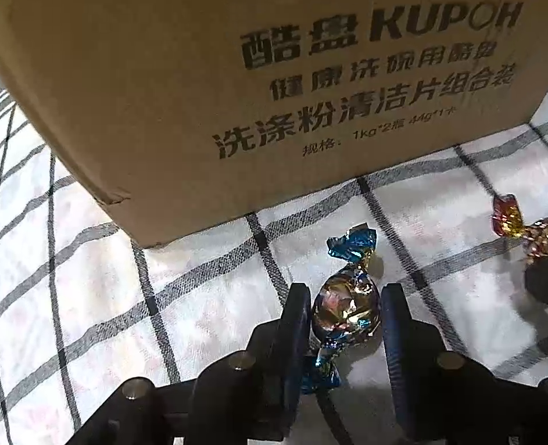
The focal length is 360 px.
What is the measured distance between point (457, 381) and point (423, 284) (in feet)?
0.256

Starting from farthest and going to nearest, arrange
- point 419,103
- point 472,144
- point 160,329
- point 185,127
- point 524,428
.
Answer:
point 472,144 > point 160,329 > point 419,103 > point 185,127 > point 524,428

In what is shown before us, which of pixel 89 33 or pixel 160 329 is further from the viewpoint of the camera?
pixel 160 329

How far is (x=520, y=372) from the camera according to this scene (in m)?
0.114

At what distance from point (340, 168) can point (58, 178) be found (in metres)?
0.179

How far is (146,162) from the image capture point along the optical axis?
0.376 feet

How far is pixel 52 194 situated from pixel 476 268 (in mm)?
242

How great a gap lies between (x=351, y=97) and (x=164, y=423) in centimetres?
11.4

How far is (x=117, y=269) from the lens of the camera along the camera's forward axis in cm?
16.5

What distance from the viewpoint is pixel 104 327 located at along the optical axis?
152 millimetres

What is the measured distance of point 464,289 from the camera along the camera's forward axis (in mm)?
136

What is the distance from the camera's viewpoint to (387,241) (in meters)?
0.152

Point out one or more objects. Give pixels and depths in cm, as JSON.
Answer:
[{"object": "tall open cardboard box", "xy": [292, 41], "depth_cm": 8.9}, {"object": "red candy", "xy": [544, 236], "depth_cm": 10.2}, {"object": "checked cloth", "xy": [58, 244], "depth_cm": 17.8}]

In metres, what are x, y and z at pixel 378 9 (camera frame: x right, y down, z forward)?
(0.027, -0.060, 0.085)

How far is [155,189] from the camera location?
127mm

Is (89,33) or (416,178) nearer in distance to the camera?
(89,33)

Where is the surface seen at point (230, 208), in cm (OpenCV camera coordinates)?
(-1.9, -0.6, 15.7)

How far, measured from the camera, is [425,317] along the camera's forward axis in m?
0.134
